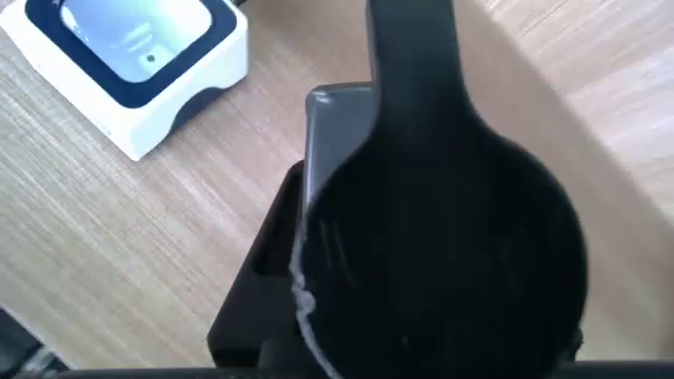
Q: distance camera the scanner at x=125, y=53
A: About 212 mm
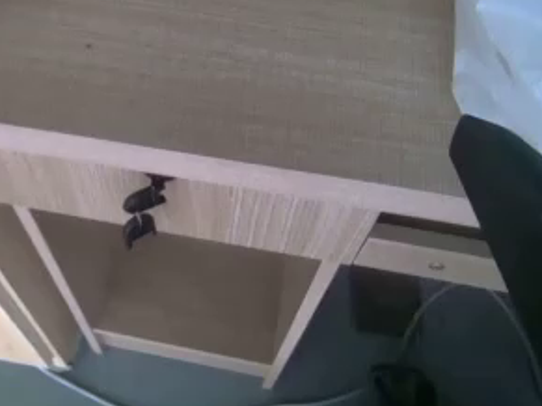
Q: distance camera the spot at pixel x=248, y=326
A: About 911 mm
